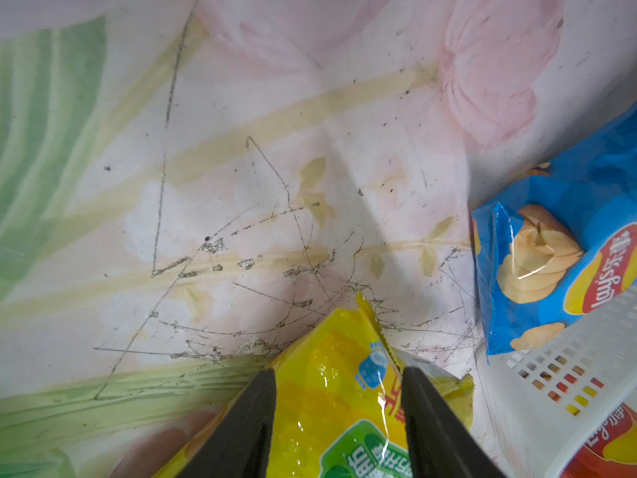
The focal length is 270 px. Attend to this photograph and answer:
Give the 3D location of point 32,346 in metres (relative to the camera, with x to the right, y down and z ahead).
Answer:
(-0.130, 0.046, 0.134)

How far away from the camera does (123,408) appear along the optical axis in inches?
6.40

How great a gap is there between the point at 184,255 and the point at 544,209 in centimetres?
22.3

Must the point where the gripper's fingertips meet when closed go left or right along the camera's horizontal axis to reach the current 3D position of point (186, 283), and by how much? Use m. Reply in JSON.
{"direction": "left", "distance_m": 0.076}

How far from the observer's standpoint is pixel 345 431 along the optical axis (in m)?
0.11

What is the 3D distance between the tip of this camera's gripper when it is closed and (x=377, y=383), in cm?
2.0

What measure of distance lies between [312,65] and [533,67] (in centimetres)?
16.5

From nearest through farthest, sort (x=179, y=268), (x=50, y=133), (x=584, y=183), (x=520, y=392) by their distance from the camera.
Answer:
(x=50, y=133), (x=179, y=268), (x=584, y=183), (x=520, y=392)

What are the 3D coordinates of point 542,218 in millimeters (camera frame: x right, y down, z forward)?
(147, -13, 164)

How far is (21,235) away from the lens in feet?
0.38

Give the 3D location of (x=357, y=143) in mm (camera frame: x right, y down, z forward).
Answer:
(23, -51, 151)

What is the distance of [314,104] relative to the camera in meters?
0.14

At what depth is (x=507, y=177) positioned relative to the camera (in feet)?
0.68

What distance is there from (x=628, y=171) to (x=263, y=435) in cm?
25.7

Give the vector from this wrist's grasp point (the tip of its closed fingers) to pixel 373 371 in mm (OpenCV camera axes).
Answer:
(14, 1, 10)

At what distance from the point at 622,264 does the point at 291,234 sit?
239 mm

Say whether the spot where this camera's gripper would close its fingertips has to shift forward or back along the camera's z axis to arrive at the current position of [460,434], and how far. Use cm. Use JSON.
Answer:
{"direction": "back", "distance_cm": 3.2}

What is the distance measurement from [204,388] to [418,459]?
14.1 centimetres

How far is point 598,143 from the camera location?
17.9 cm

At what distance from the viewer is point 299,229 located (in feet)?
0.52

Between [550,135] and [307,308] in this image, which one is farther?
[550,135]

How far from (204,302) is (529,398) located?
0.905ft

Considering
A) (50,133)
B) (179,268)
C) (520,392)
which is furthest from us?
(520,392)

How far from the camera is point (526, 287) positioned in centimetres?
17.3

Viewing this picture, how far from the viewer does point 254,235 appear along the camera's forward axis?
15.0cm

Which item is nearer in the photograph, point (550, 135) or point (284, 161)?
point (284, 161)

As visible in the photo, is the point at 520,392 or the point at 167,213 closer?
the point at 167,213
